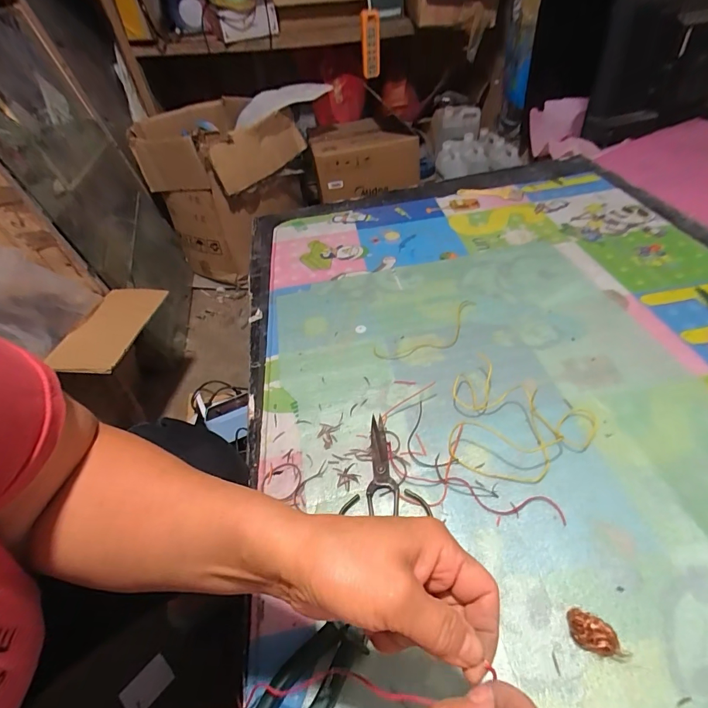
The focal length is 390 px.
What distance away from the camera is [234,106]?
1.27 m

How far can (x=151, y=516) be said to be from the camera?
24.9 cm

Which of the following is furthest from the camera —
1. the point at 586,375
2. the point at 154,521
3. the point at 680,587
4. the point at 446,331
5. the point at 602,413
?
the point at 446,331

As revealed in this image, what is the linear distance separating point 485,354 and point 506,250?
345 mm

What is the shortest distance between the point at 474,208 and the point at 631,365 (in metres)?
0.60

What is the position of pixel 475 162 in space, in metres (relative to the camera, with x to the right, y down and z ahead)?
(0.474, -0.739, 1.503)

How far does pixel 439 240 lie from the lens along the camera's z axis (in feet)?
2.97

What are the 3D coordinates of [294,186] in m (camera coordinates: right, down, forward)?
(-0.213, -0.608, 1.461)

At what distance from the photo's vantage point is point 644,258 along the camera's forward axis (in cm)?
74.9

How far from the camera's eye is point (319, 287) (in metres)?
0.82

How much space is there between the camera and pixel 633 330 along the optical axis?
2.027 ft

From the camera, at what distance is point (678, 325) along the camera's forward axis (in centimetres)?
61.0

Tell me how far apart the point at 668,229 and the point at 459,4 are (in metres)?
1.00

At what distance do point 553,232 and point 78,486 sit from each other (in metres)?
0.94

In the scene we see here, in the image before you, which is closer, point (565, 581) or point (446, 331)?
point (565, 581)

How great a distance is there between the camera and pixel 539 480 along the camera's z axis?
1.516 ft

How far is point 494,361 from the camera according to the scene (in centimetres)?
60.8

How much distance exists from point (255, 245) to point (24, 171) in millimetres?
435

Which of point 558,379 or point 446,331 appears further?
point 446,331

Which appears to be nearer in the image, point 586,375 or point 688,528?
point 688,528

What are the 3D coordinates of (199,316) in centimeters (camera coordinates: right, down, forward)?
(-48.6, -12.0, 129.2)

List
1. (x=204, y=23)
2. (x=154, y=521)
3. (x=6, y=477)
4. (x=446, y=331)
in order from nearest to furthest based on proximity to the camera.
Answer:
1. (x=6, y=477)
2. (x=154, y=521)
3. (x=446, y=331)
4. (x=204, y=23)

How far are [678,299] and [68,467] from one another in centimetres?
86.3
